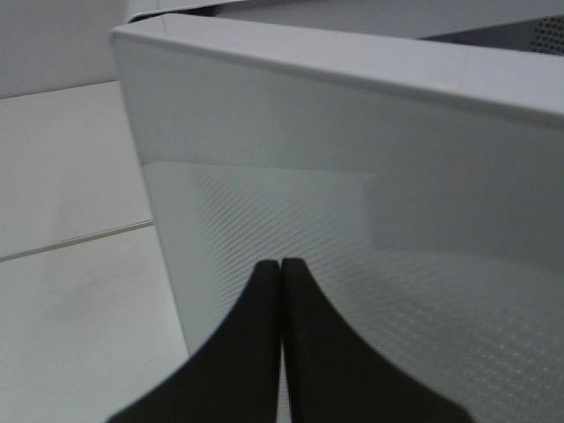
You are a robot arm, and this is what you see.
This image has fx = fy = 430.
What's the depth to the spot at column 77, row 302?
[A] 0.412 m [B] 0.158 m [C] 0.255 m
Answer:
[A]
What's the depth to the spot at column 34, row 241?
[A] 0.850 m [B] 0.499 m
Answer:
[B]
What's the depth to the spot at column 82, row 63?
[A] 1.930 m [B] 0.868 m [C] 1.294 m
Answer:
[B]
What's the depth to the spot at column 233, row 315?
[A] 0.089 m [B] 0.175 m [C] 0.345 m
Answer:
[A]
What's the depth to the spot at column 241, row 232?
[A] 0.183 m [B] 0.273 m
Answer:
[A]
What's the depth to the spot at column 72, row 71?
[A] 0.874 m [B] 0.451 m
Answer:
[A]
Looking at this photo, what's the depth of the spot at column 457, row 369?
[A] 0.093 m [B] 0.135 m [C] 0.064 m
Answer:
[B]
